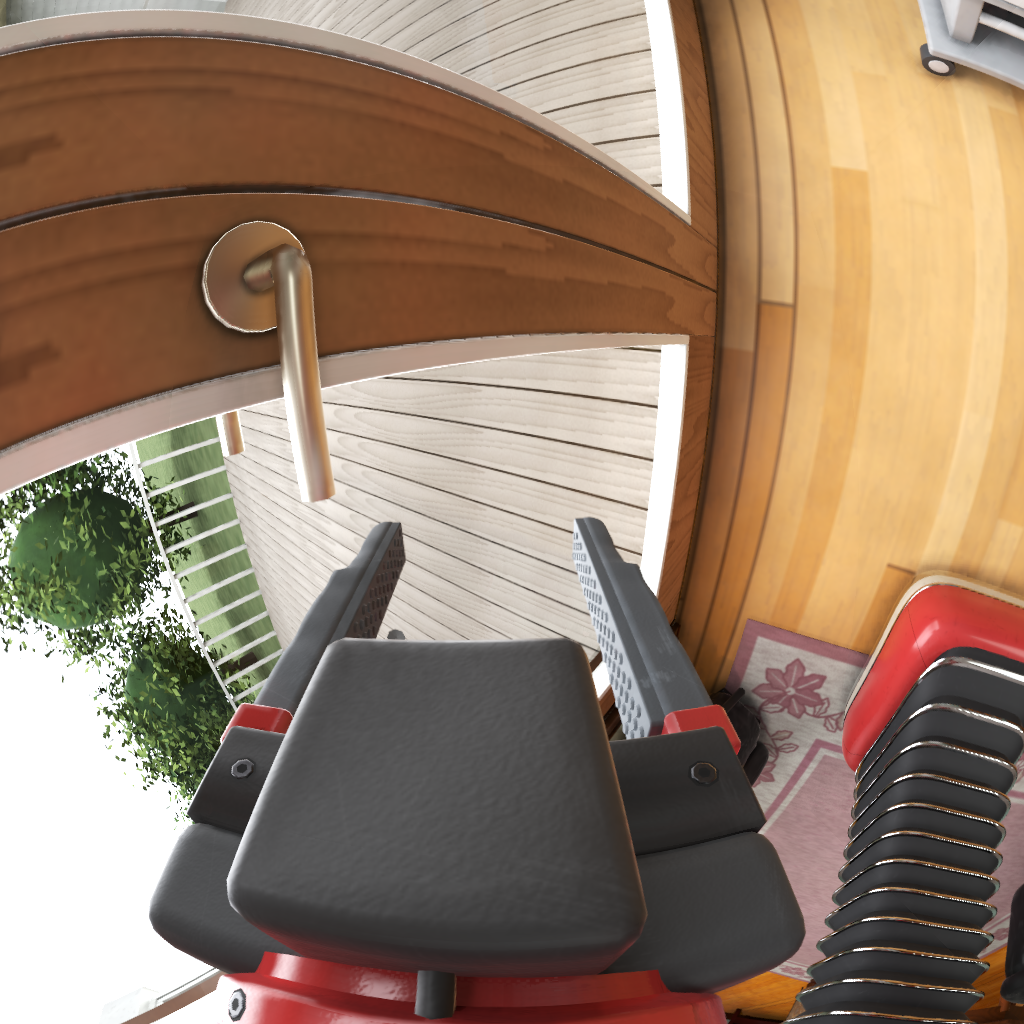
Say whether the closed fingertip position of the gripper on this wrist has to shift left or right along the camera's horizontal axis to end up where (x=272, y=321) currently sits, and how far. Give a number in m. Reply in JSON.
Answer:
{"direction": "left", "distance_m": 0.113}

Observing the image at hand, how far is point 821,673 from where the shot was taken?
0.93m

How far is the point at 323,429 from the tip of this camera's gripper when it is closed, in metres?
0.09

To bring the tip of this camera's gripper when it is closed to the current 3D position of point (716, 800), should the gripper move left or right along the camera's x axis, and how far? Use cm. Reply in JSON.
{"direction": "right", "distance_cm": 3.7}

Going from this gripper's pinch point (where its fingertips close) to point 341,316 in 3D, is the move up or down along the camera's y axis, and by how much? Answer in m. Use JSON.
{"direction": "up", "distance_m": 0.125}

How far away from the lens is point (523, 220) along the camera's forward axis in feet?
1.05

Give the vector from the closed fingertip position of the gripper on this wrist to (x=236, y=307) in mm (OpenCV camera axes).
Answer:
(-125, -110, 3)

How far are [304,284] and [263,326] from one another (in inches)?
2.05

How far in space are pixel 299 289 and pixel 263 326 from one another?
0.170 ft

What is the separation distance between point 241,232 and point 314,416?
0.11m

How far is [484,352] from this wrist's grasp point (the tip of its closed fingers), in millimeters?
206

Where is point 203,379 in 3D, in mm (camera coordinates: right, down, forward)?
(-154, -66, 176)

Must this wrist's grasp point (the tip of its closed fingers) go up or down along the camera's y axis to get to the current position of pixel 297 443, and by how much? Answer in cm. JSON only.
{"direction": "up", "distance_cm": 4.1}

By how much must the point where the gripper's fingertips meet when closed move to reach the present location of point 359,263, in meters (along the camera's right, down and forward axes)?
(-0.082, -0.159, 0.057)

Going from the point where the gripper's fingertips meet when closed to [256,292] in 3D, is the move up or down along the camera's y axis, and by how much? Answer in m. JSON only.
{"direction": "up", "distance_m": 0.120}

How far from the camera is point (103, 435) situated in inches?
5.43

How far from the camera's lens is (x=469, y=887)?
0.02 metres

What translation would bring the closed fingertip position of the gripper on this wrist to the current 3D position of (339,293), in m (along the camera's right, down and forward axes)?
(-0.091, -0.137, 0.054)

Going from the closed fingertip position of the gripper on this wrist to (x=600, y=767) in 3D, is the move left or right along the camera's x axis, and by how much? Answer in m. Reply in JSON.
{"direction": "right", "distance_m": 0.017}

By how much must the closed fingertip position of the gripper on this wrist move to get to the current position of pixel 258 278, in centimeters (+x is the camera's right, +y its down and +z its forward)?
(-10.8, -11.8, -0.7)
